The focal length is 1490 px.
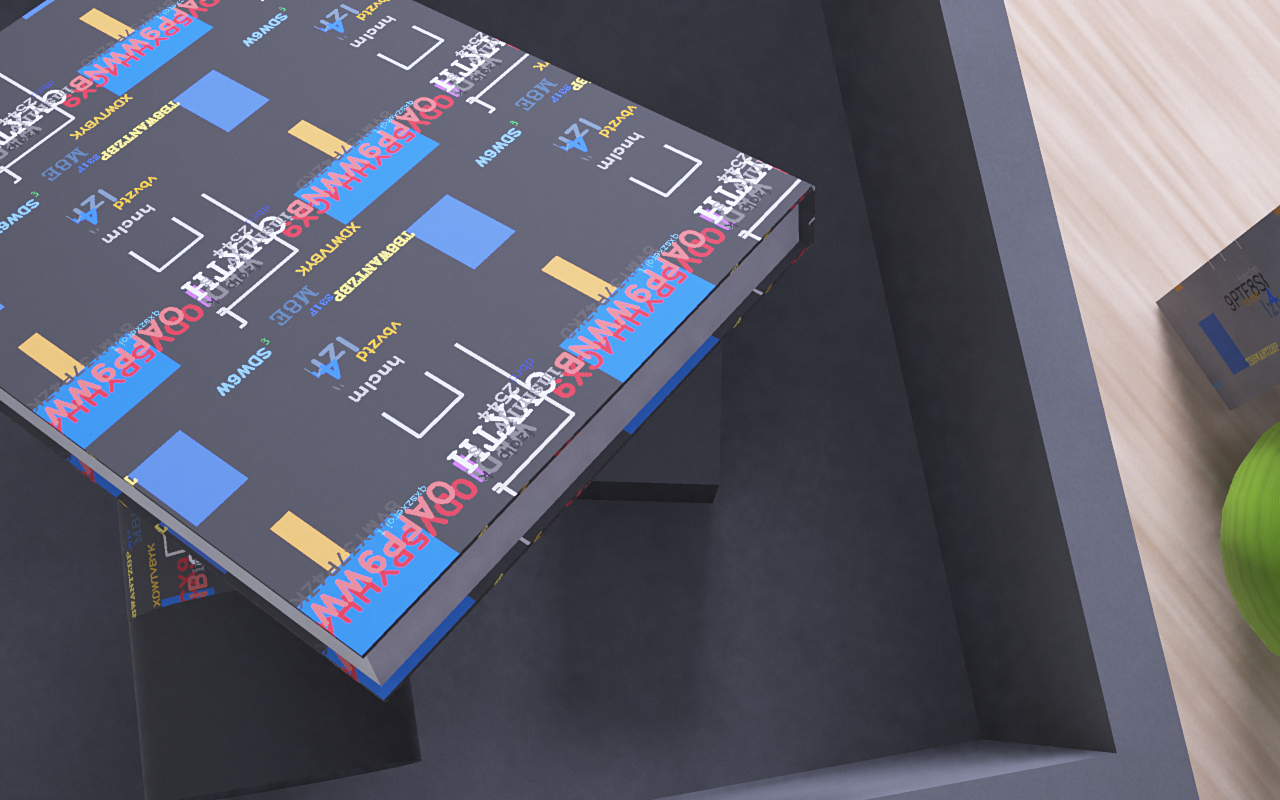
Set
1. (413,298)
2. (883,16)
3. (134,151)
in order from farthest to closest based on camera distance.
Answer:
1. (883,16)
2. (134,151)
3. (413,298)

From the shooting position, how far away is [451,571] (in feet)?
0.785

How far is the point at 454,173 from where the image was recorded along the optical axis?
28.8 cm

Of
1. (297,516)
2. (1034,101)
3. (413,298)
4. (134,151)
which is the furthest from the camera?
(1034,101)

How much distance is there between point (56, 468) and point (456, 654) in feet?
0.409

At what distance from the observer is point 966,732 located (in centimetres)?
40.2

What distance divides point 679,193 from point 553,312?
0.036 metres

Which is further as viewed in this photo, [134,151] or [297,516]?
[134,151]

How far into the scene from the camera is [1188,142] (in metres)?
0.439

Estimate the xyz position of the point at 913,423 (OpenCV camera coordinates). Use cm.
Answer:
(7.7, 0.7, 41.8)

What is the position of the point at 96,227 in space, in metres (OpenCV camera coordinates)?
(-0.105, -0.033, 0.288)

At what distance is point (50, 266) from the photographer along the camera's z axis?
28.2 cm

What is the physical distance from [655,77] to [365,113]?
156 millimetres

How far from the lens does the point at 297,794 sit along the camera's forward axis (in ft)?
1.309

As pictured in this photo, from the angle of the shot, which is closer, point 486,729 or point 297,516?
point 297,516

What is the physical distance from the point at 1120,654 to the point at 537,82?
0.162m

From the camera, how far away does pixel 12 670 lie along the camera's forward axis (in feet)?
1.332

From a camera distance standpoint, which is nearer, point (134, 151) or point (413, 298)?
point (413, 298)

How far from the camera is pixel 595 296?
0.265 m

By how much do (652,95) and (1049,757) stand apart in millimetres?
226

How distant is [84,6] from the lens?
332 millimetres

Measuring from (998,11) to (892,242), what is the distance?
9.6 centimetres

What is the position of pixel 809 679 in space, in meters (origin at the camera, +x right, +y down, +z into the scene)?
(0.046, 0.076, 0.405)
